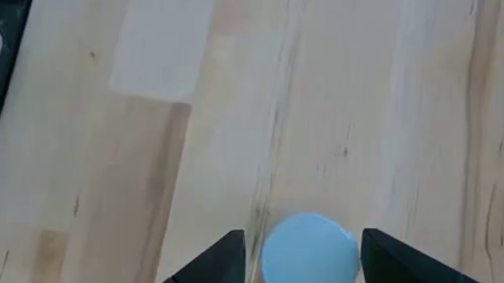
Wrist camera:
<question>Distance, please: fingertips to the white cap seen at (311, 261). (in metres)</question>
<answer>0.010 metres.</answer>
